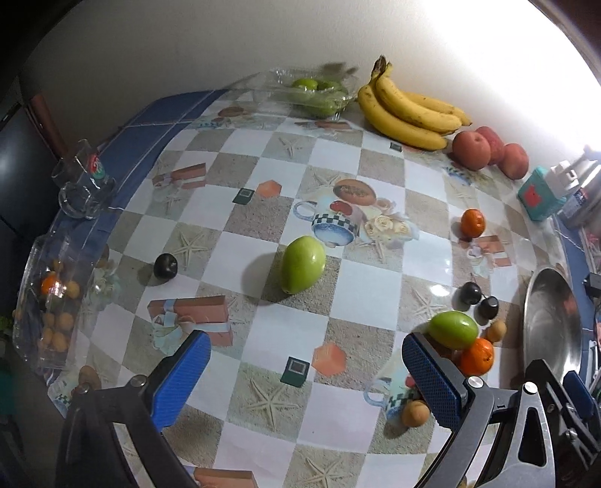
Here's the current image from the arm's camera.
Next, the distance between point (314, 416) and point (361, 413).
a: 0.126 m b: 0.042 m c: 0.088 m d: 0.061 m
=> b
Compare the depth of point (289, 434) and point (493, 288). Which is farther?
a: point (493, 288) b: point (289, 434)
=> a
What is the direct line distance between point (183, 330) and point (289, 434)?
a: 0.139 m b: 0.032 m c: 0.015 m d: 0.066 m
=> a
How far into the scene is point (183, 330), counting from the camera?
a: 0.024 m b: 0.098 m c: 0.048 m d: 0.198 m
=> d
distance point (398, 186) and point (493, 288)
a: 0.109 m b: 0.187 m
=> b
What's the distance from my viewpoint to point (361, 413)?
a: 0.595 m b: 0.319 m c: 0.171 m
=> c
please estimate depth for point (409, 143)
a: 0.107 m b: 0.530 m c: 0.182 m d: 0.311 m
=> d
What is the depth value of point (398, 186)?
a: 0.277 m b: 0.555 m
=> a
